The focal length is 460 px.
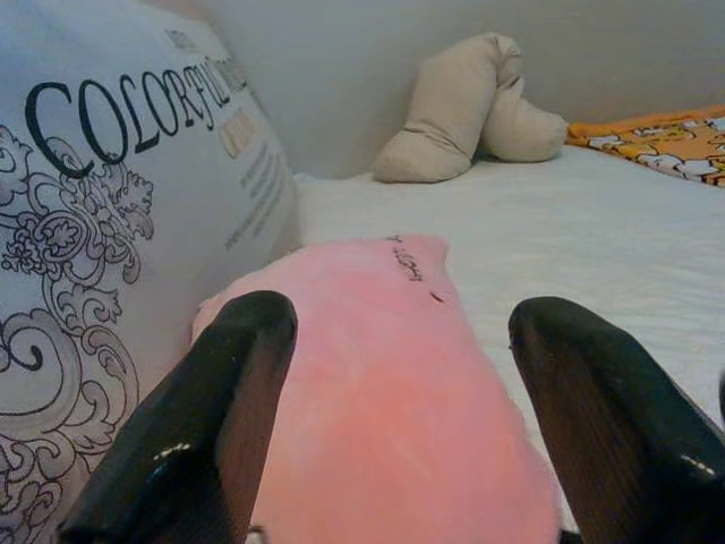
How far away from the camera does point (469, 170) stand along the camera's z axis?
1.103 m

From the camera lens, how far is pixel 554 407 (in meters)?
0.086

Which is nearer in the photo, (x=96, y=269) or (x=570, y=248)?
(x=96, y=269)

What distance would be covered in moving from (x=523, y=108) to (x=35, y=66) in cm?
102.5

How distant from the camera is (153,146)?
371 millimetres

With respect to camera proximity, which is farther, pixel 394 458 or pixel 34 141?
pixel 34 141

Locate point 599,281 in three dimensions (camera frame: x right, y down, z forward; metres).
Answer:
(0.311, 0.013, 0.613)

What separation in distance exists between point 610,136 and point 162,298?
120.9 cm

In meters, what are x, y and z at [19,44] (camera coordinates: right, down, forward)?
(-0.200, -0.131, 0.267)

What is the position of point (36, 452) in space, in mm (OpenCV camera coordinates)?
(-134, 74, 188)

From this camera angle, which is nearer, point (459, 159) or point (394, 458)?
point (394, 458)

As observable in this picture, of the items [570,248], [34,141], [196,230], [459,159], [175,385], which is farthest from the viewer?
[459,159]

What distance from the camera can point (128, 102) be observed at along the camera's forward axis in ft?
1.177

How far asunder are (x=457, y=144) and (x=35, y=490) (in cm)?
102.8

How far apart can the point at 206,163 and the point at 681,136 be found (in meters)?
1.143

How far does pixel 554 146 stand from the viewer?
1.091 meters

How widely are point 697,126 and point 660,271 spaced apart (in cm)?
78.6

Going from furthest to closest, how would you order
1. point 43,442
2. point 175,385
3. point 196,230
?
point 196,230 → point 43,442 → point 175,385

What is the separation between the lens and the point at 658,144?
107.6 centimetres

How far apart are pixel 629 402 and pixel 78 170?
0.301 metres

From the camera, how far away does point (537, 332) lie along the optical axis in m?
0.092

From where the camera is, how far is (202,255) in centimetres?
38.8

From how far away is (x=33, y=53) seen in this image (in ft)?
0.898
